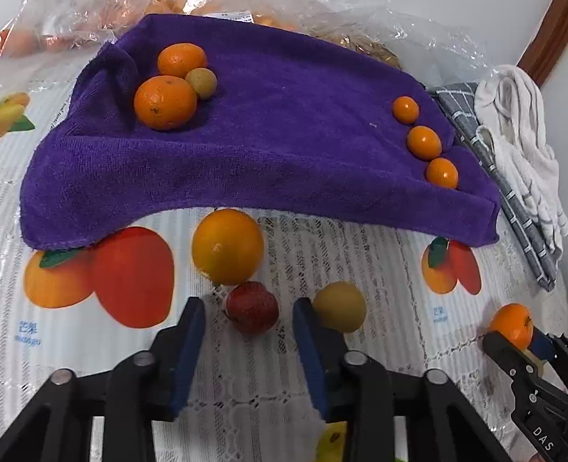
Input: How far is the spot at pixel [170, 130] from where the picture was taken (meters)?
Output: Estimated at 0.165 m.
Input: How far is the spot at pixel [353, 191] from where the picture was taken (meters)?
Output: Estimated at 0.160 m.
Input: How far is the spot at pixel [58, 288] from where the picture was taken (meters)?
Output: Estimated at 0.101 m.
